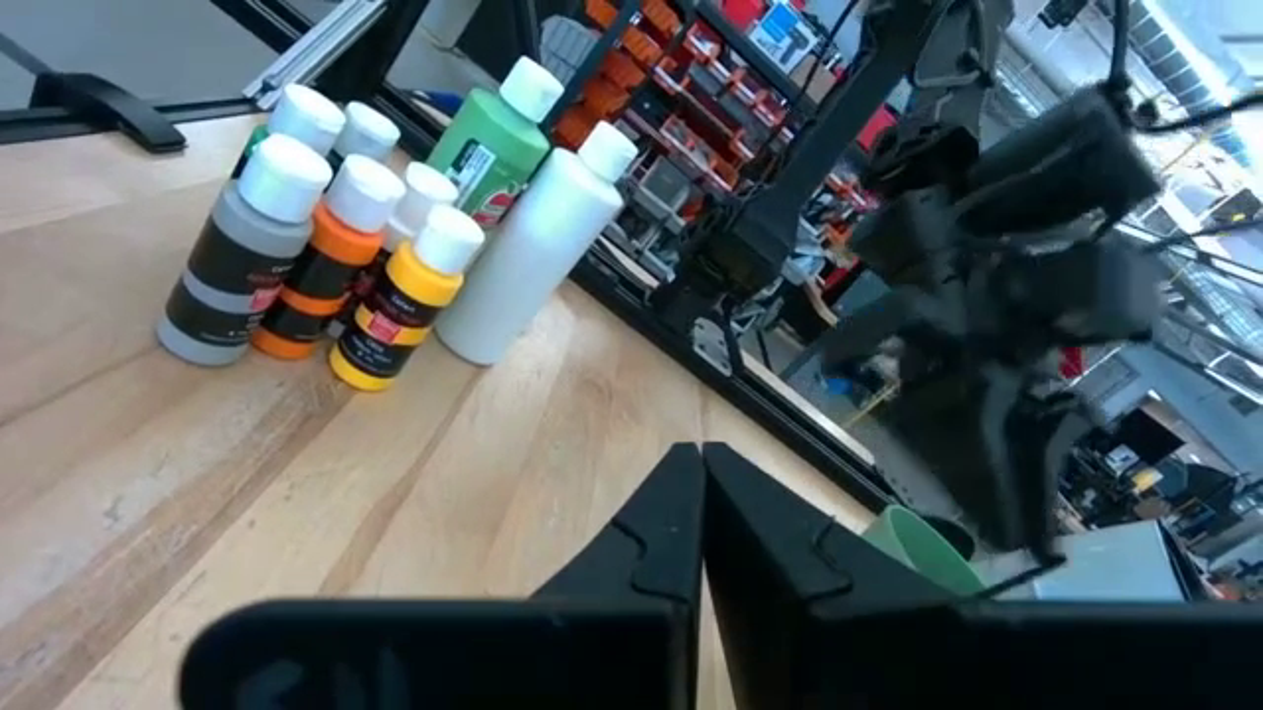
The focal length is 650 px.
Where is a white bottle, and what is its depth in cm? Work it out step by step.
Pixel: (555, 223)
Endpoints: (452, 348), (622, 135)
Size in the image = √((622 − 452)² + (348 − 135)²) = 273 px
True size ≈ 16.1 cm
Distance from the camera = focal length × true size ÷ size in the image = 650 × 16.1 ÷ 273 = 38.3 cm
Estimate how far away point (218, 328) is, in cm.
25.8
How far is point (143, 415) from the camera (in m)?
0.236
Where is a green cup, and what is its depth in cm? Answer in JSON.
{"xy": [932, 555], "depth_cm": 35.2}
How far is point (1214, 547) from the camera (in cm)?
440.8
